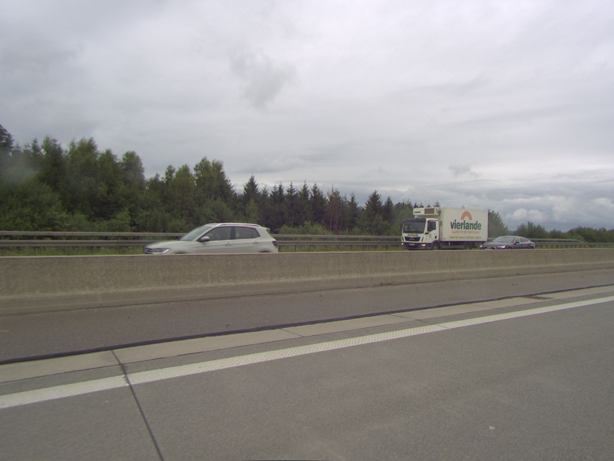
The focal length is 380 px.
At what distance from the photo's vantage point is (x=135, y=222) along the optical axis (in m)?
45.2

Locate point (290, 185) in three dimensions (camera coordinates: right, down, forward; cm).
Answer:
(-298, -743, 6518)

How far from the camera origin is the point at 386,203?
80056mm

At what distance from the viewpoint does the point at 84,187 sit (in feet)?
142

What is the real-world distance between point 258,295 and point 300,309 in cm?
137

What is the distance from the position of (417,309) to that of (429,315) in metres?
0.66

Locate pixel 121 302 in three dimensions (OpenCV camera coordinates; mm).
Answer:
(-3419, 1278, 6778)

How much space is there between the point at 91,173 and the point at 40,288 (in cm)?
4481

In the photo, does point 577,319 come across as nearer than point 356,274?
Yes

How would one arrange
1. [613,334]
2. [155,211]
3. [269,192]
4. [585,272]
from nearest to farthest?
[613,334], [585,272], [155,211], [269,192]

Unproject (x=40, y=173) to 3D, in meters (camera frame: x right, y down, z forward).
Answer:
(-29.45, -5.99, 40.12)

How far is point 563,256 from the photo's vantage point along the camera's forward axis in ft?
55.1

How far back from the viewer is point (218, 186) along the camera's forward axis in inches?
2061

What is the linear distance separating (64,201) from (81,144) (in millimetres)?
8340

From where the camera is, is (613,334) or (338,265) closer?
(613,334)

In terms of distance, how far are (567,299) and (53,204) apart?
42250mm

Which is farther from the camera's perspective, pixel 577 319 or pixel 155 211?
pixel 155 211

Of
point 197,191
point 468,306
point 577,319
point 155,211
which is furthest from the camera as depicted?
point 197,191

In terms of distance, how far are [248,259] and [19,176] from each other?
3822cm

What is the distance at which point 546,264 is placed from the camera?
15.7 metres

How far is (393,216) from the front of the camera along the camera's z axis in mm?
78907

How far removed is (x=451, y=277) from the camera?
1192cm

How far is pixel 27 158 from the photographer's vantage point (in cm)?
4057
